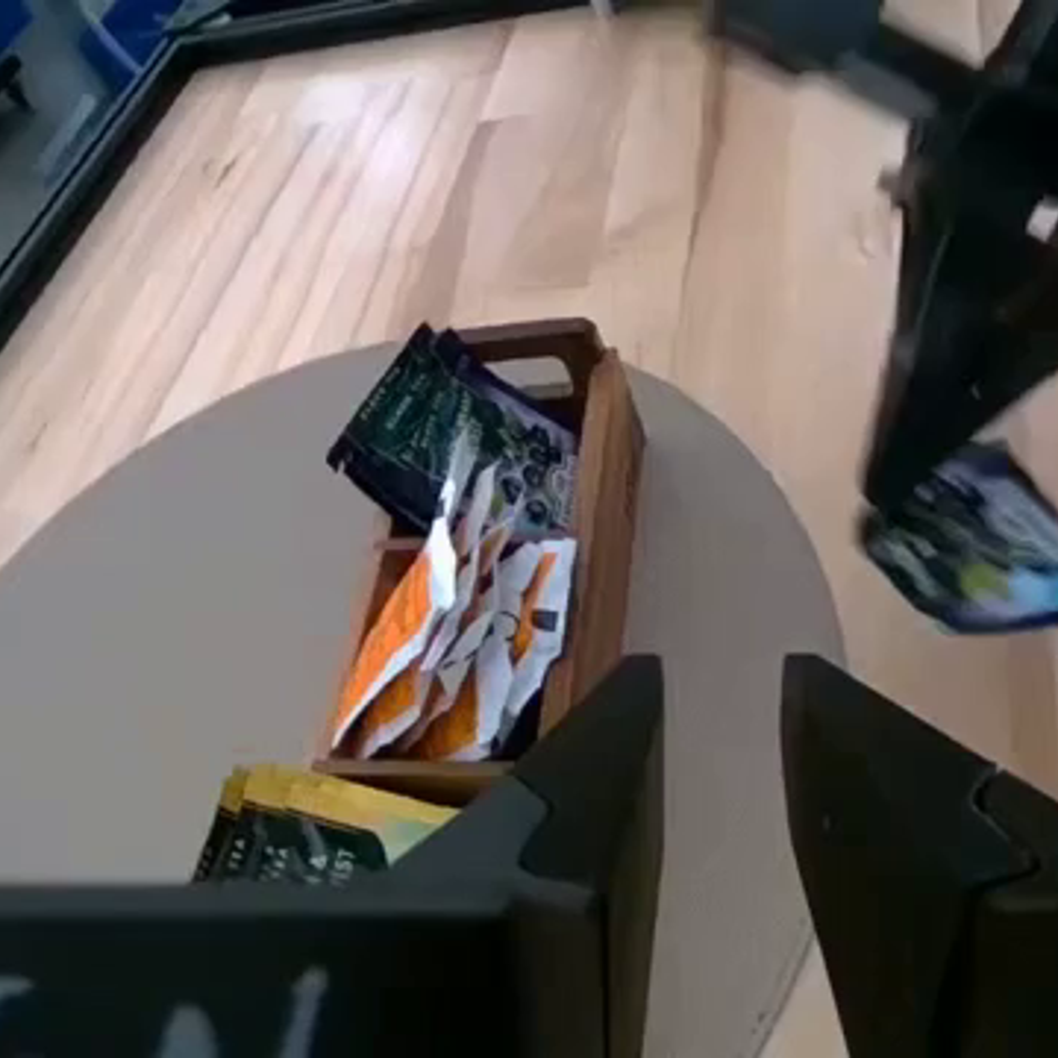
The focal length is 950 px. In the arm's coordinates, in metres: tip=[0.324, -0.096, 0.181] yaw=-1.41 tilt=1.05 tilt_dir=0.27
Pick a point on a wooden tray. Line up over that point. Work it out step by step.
Wooden tray: pixel (589, 407)
Spot straight below the gripper: (811, 1050)
Error right in the image ≈ -0.053 m
Error up in the image ≈ 0.192 m
Image right, in the arm's axes = (cos(yaw), sin(yaw)) = (cos(-1.41), sin(-1.41)) = (0.160, -0.987)
Image up, in the arm's axes = (-sin(yaw), cos(yaw)) = (0.987, 0.160)
Move = error right × image right + error up × image up = -0.053 × (0.160, -0.987) + 0.192 × (0.987, 0.160) = (0.181, 0.083) m
New position = tip + move = (0.324, -0.096) + (0.181, 0.083) = (0.505, -0.013) m
Distance to move = √(0.181² + 0.083²) = 0.199 m
Lined up before moving (within 0.02 m)? 0.199 ≥ 0.02, so no
